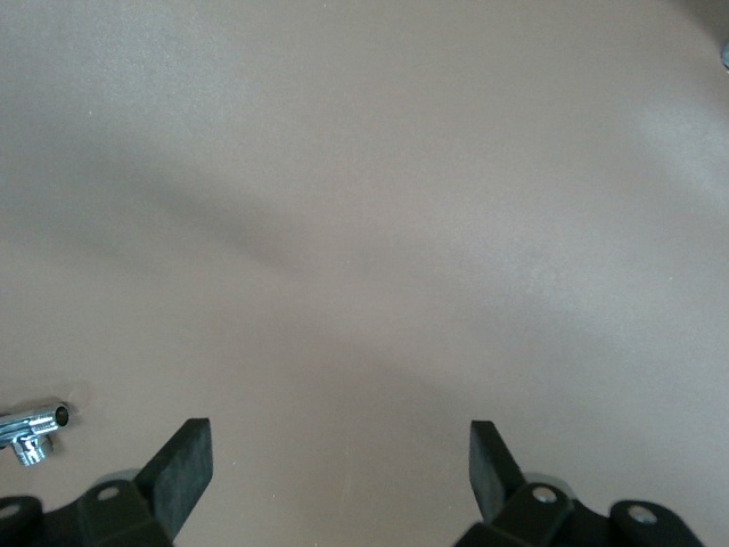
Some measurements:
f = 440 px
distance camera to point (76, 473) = 333 millimeters
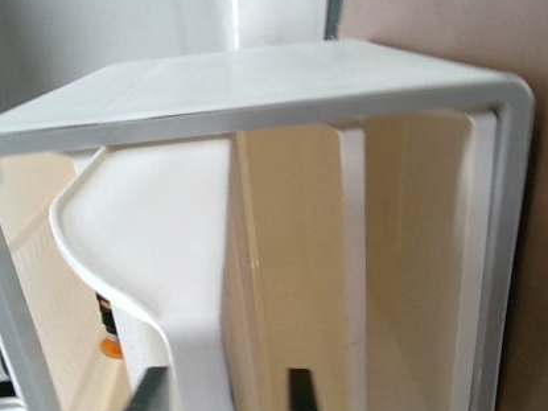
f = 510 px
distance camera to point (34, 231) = 322 millimeters
